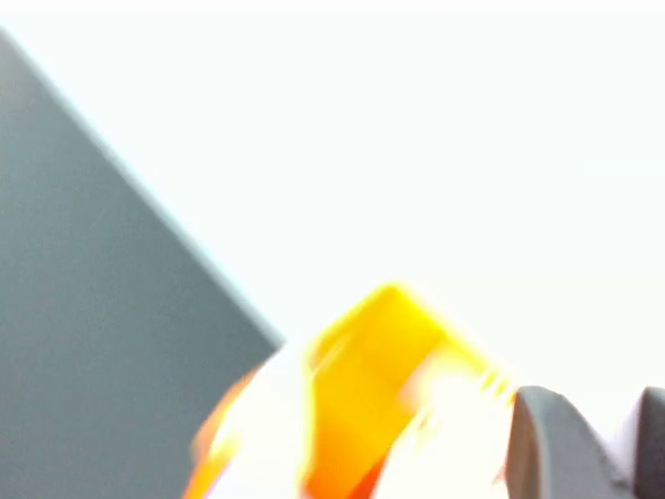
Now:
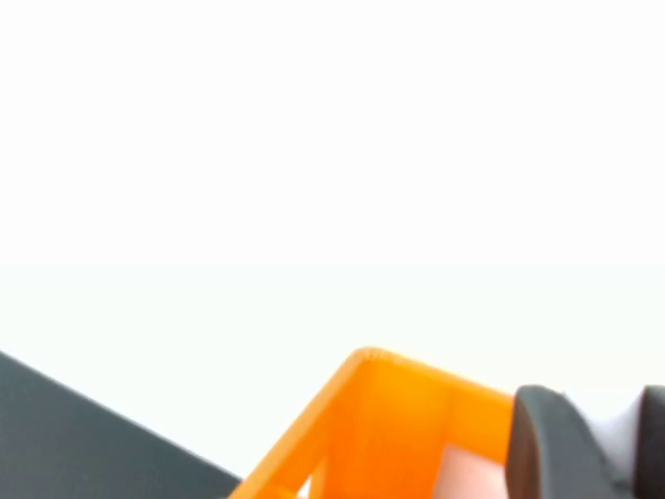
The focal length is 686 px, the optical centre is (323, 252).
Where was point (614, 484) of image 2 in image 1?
on the gripper
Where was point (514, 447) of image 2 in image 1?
on the gripper
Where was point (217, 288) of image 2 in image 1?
[308, 185]
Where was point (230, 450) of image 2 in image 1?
[282, 297]
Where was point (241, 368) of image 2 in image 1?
[308, 245]
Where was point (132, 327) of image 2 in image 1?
[235, 188]
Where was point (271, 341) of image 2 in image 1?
[336, 235]
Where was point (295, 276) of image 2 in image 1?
[368, 197]
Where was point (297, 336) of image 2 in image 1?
[356, 238]
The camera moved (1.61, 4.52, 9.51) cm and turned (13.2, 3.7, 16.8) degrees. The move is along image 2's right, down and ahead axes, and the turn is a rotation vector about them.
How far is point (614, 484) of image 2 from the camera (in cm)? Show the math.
Same point in image 1: it moves with the camera, so can't triangulate
Estimated depth ~ 8.5 cm
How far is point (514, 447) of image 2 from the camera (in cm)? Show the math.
Same point in image 1: it moves with the camera, so can't triangulate
Estimated depth ~ 11.5 cm
